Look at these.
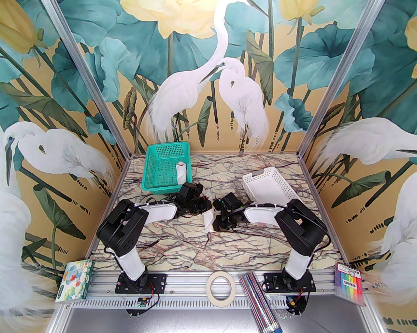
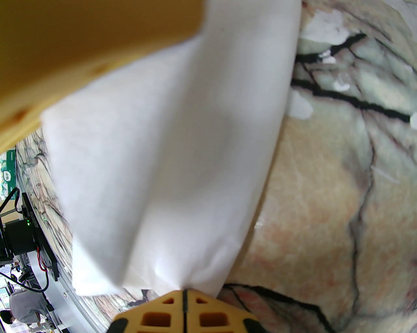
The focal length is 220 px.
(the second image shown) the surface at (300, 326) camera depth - 6.2cm.
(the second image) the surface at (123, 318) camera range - 5.8cm.
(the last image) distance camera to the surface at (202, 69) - 6.0cm.
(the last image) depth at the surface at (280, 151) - 6.3cm.
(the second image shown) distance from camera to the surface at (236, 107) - 6.3cm.
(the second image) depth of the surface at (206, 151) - 6.8cm.
